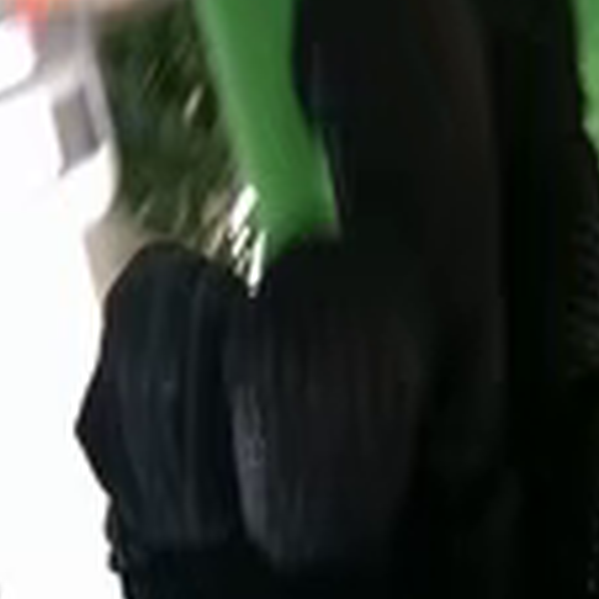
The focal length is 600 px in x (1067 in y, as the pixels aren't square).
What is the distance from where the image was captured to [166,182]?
308.8 centimetres

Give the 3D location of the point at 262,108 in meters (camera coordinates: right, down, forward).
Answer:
(-0.080, -0.252, 1.439)

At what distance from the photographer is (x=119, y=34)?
296.3 centimetres

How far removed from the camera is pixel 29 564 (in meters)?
3.54

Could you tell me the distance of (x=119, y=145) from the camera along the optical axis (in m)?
3.02

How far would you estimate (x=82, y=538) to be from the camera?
335.6cm

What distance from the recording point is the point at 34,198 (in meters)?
3.06

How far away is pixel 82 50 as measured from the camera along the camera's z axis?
9.479 ft

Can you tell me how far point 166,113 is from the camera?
306.0 cm

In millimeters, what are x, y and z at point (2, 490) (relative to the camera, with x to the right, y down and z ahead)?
(-1553, 572, 3505)

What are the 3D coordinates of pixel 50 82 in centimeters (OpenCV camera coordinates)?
(-110.5, -55.7, 293.5)

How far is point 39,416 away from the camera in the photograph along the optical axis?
3.30 m

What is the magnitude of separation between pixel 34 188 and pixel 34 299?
0.32 meters

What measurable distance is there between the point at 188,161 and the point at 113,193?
34.9 centimetres
